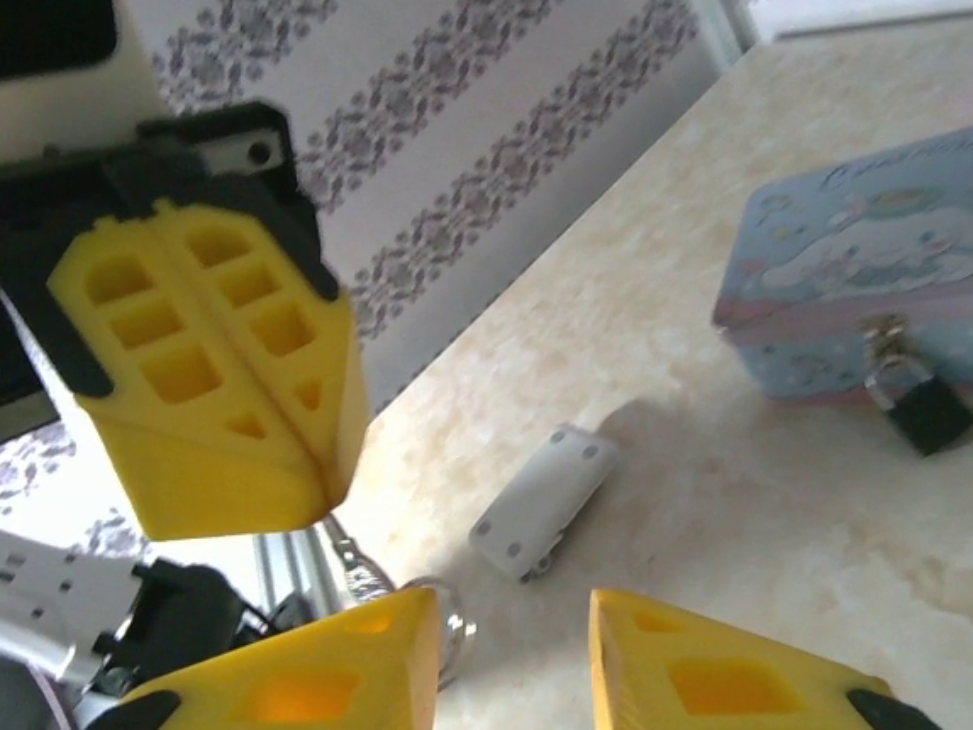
Compute the distance from the fingertips to the pale blue cartoon box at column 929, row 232.
Answer: 0.325 m
